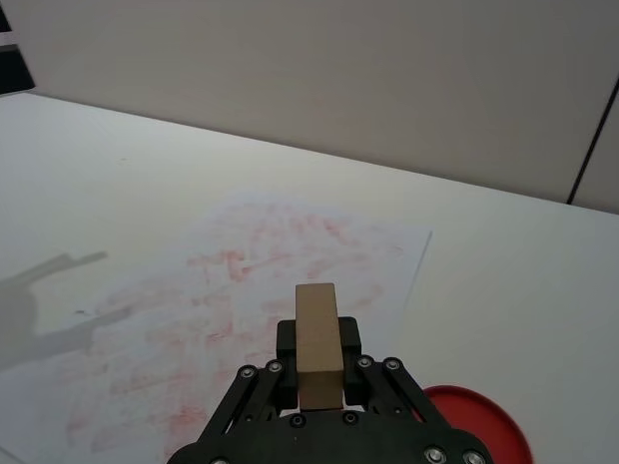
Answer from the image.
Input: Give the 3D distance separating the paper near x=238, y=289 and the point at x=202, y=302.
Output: Roughly 1.1 in
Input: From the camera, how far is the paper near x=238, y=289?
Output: Roughly 12.0 in
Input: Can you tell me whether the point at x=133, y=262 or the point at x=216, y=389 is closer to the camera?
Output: The point at x=216, y=389
